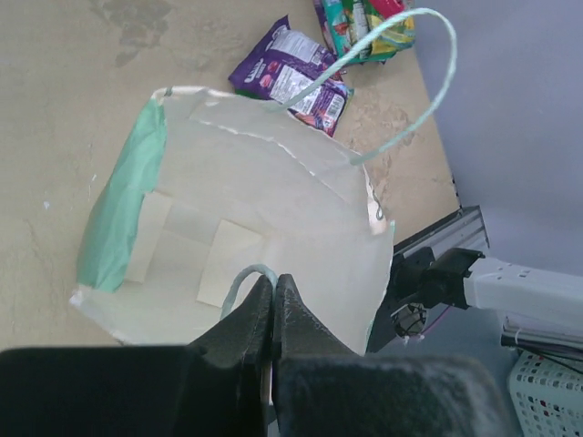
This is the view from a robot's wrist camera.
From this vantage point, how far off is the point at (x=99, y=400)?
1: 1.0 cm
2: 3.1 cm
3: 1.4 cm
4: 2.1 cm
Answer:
2
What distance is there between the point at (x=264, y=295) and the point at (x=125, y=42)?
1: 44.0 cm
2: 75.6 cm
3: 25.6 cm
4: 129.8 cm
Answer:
1
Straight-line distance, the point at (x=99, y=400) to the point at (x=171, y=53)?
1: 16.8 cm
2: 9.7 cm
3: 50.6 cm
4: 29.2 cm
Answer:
3
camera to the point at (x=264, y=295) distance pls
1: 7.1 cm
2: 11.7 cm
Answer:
2
